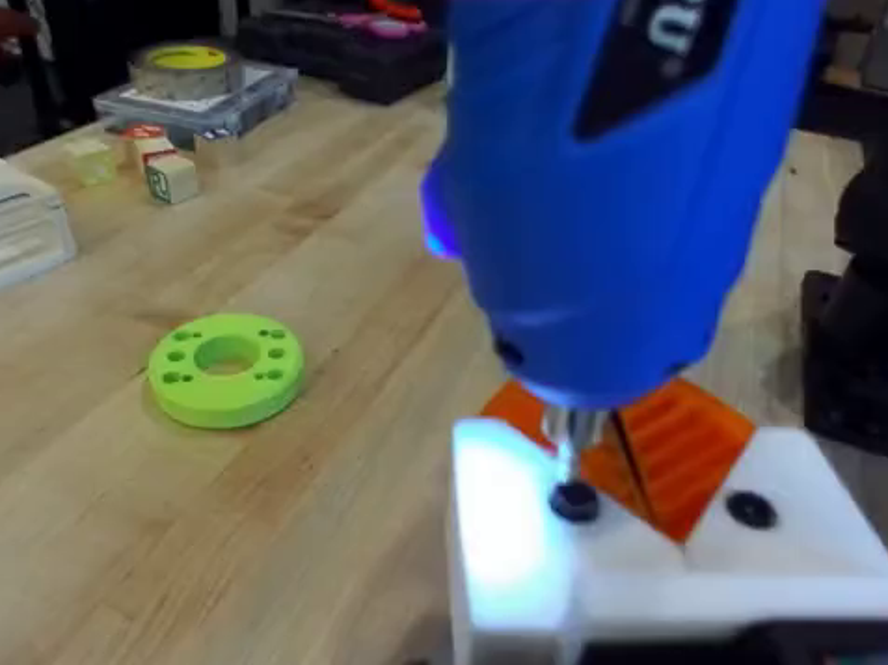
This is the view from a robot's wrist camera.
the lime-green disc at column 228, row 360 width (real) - 9 cm
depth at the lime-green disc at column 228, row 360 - 42 cm
